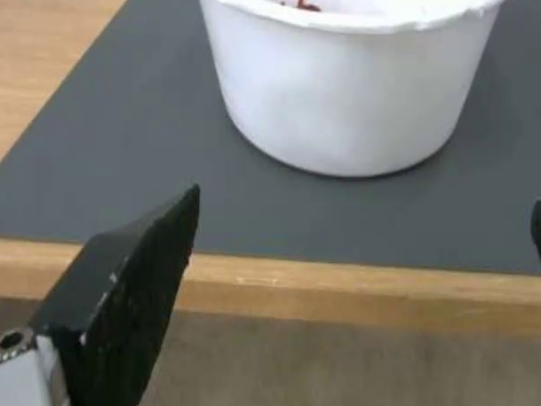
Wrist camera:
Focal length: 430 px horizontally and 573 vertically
Operator: What's the camera depth reading for the spot at pixel (131,199)?
a: 66.6 centimeters
b: 28.2 centimeters
c: 18.3 centimeters
d: 43.3 centimeters
Robot: b
Operator: What's the distance from my viewpoint to the bowl seen at (349,61)?
a: 3.3 centimeters
b: 11.9 centimeters
c: 22.8 centimeters
d: 6.2 centimeters
Robot: c
Operator: Depth difference? the spot at pixel (278,27) vs. the spot at pixel (126,358).
a: 6.7 centimeters
b: 13.4 centimeters
c: 26.6 centimeters
d: 3.4 centimeters
Robot: b
Operator: Need to know the nearer one: the spot at pixel (258,234) or the spot at pixel (218,91).
a: the spot at pixel (258,234)
b: the spot at pixel (218,91)
Robot: a
Operator: Give me the range from the camera to the spot at pixel (296,336).
a: 117.8 centimeters
b: 60.4 centimeters
Robot: a
Operator: Please tell me the depth of the spot at pixel (206,306) as seen from the camera.
a: 50.1 centimeters
b: 25.3 centimeters
c: 99.2 centimeters
Robot: b
Operator: Please estimate how far the spot at pixel (278,27) lies from the bowl seen at (349,61).
a: 3.9 centimeters
b: 7.6 centimeters
c: 14.5 centimeters
Robot: a
